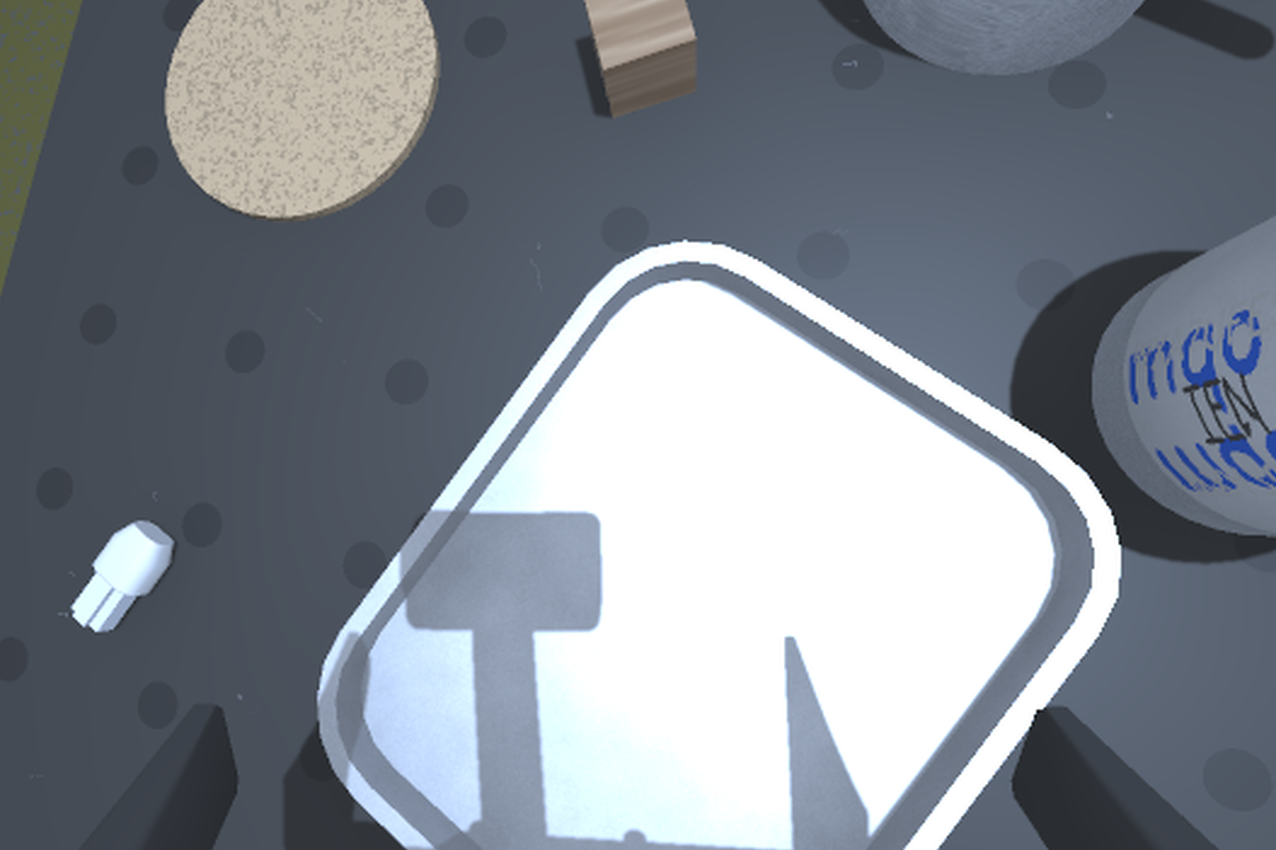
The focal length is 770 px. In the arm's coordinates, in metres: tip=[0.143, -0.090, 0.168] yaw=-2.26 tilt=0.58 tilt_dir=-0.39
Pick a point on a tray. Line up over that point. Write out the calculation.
Tray: at (713, 638)
Spot straight below the gripper: (661, 628)
Gap right in the image: about 0.013 m
Gap up in the image: about -0.002 m
Image right, in the arm's axes = (cos(yaw), sin(yaw)) = (cos(-2.26), sin(-2.26)) = (-0.636, -0.772)
Image up, in the arm's axes = (-sin(yaw), cos(yaw)) = (0.772, -0.636)
Move = gap right * image right + gap up * image up = 0.013 * (-0.636, -0.772) + (-0.002) * (0.772, -0.636) = (-0.010, -0.009) m
Target = tip + move = (0.143, -0.090) + (-0.010, -0.009) = (0.133, -0.099) m
Length of the move = sqrt((-0.010)^2 + (-0.009)^2) = 0.013 m
Already lined up (within 0.02 m)? 0.013 < 0.02, so yes
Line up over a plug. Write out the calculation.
Plug: at (124, 575)
Spot straight below the gripper: (661, 628)
Gap right in the image: about -0.154 m
Gap up in the image: about 0.012 m
Image right, in the arm's axes = (cos(yaw), sin(yaw)) = (cos(-2.26), sin(-2.26)) = (-0.636, -0.772)
Image up, in the arm's axes = (-sin(yaw), cos(yaw)) = (0.772, -0.636)
Move = gap right * image right + gap up * image up = -0.154 * (-0.636, -0.772) + 0.012 * (0.772, -0.636) = (0.107, 0.111) m
Target = tip + move = (0.143, -0.090) + (0.107, 0.111) = (0.250, 0.021) m
Length of the move = sqrt(0.107^2 + 0.111^2) = 0.154 m
Already lined up (within 0.02 m)? 0.154 >= 0.02, so no
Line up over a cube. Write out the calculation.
Cube: at (642, 37)
Spot straight below the gripper: (661, 628)
Gap right in the image: about -0.001 m
Gap up in the image: about 0.154 m
Image right, in the arm's axes = (cos(yaw), sin(yaw)) = (cos(-2.26), sin(-2.26)) = (-0.636, -0.772)
Image up, in the arm's axes = (-sin(yaw), cos(yaw)) = (0.772, -0.636)
Move = gap right * image right + gap up * image up = -0.001 * (-0.636, -0.772) + 0.154 * (0.772, -0.636) = (0.120, -0.097) m
Target = tip + move = (0.143, -0.090) + (0.120, -0.097) = (0.263, -0.187) m
Length of the move = sqrt(0.120^2 + (-0.097)^2) = 0.154 m
Already lined up (within 0.02 m)? 0.154 >= 0.02, so no
